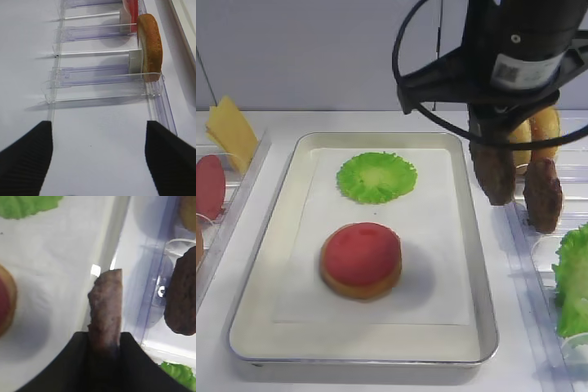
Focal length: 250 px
**Question:** What's the range from the camera to the meat patty at x=105, y=319 in centimetres? Reply in plain English.
**Answer:** Around 10.8 centimetres.

**Question:** What's the range from the camera to the spot at x=182, y=311 in centimetres? Reply in plain English.
**Answer:** Around 24.4 centimetres.

**Question:** What's the range from the camera to the spot at x=24, y=234 in centimetres? Reply in plain English.
**Answer:** Around 28.9 centimetres.

**Question:** What's the range from the camera to the spot at x=88, y=354 in centimetres? Reply in plain English.
**Answer:** Around 11.0 centimetres.

**Question:** What's the range from the camera to the spot at x=171, y=272 in centimetres? Reply in plain English.
**Answer:** Around 30.8 centimetres.

